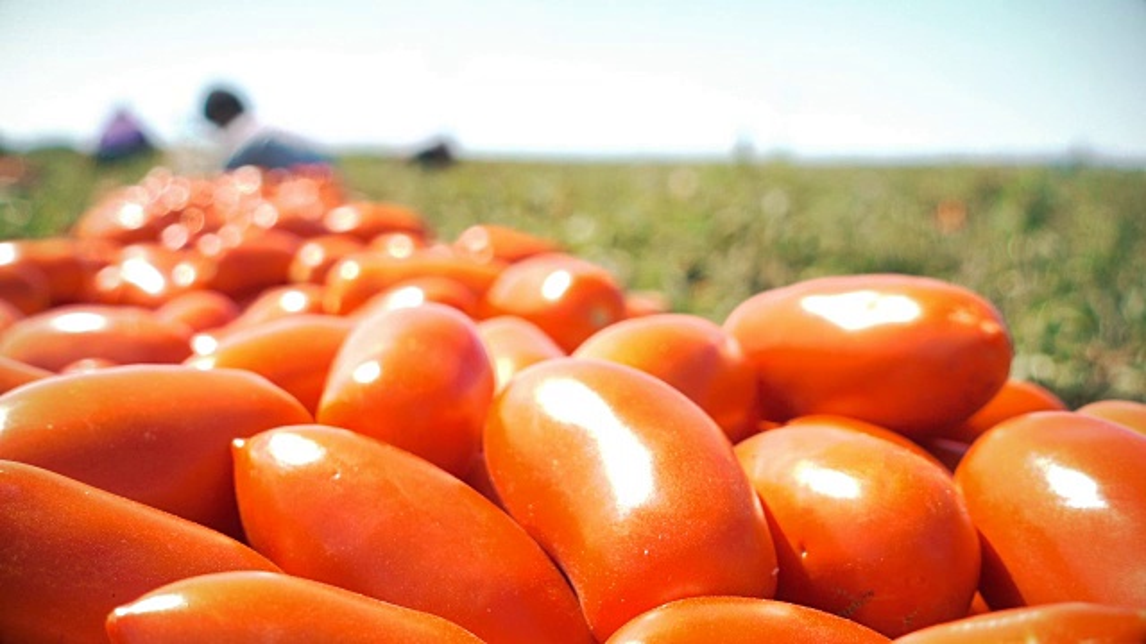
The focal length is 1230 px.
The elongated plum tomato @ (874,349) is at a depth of 30.3 centimetres.
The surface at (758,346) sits 31.7 centimetres from the camera.
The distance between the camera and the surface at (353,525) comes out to 26.5 centimetres.
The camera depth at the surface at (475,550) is 26.6 centimetres.
